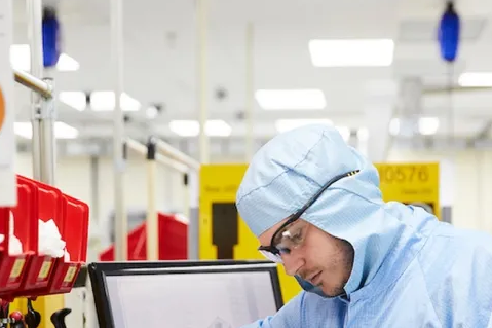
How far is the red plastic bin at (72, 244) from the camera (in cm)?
180.2
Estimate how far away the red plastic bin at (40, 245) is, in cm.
161.3
